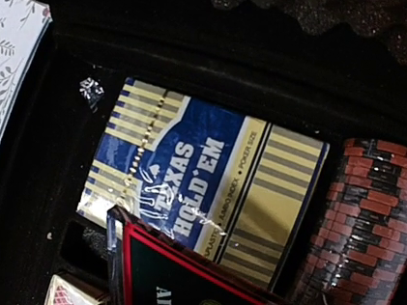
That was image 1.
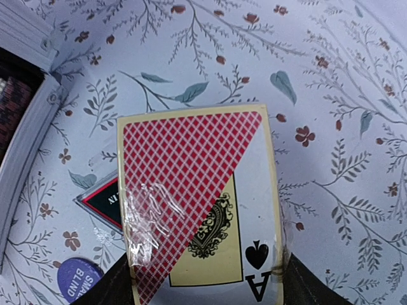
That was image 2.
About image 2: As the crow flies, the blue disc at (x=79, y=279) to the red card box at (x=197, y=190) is 5.3 in.
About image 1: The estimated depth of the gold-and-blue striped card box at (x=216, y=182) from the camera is 4.9 in.
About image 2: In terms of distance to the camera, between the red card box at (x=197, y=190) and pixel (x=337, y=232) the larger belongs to pixel (x=337, y=232).
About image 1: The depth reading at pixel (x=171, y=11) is 4.8 in.
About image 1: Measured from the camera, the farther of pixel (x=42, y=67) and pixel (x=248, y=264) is pixel (x=42, y=67).
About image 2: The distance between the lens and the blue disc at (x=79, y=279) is 5.1 in.
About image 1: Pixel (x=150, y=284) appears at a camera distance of 3.4 in.
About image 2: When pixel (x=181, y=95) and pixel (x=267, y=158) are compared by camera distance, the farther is pixel (x=181, y=95).
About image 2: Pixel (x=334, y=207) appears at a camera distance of 5.7 in.
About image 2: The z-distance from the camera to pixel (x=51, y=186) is 5.8 in.
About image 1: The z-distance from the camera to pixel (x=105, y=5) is 5.1 in.
